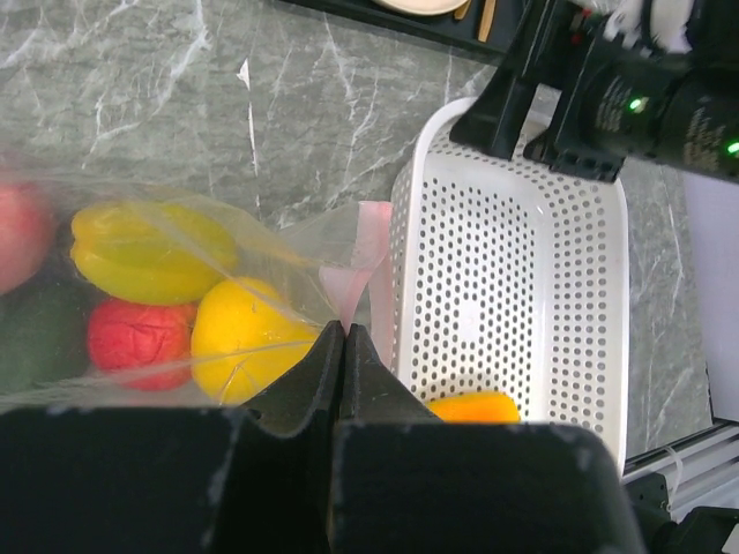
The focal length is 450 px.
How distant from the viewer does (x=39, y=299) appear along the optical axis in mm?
278

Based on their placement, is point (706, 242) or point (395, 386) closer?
point (395, 386)

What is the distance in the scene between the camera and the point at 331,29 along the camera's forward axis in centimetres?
40.6

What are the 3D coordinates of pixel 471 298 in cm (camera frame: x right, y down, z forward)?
(10.2, 1.8, 44.4)

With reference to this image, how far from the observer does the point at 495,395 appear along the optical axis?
1.349 feet

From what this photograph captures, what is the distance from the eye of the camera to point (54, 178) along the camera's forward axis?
0.31 m

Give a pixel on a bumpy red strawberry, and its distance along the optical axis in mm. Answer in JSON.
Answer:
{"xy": [139, 341], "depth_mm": 255}

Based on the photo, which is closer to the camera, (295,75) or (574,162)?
(574,162)

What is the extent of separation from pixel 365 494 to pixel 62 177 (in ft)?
1.18

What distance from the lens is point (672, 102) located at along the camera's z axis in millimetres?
239

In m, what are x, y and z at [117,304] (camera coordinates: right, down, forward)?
(-0.144, 0.014, 0.258)

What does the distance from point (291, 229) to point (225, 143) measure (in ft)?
0.28

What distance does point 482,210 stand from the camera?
0.46 metres

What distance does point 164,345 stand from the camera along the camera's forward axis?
0.26 metres

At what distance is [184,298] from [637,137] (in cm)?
28.1

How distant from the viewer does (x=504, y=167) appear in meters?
0.46

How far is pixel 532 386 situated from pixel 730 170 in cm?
29.8
